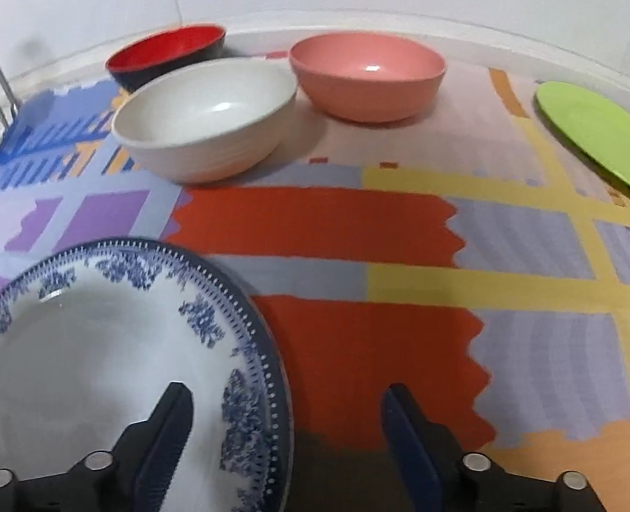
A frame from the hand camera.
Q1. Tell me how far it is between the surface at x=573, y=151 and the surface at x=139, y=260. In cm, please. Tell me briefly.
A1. Somewhere around 36.9 centimeters.

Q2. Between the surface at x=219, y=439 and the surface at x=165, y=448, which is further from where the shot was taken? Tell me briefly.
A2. Looks like the surface at x=219, y=439.

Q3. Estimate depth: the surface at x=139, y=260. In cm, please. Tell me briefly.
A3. Around 18.1 centimeters.

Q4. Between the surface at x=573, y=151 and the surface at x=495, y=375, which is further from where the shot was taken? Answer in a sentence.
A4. The surface at x=573, y=151 sits farther back.

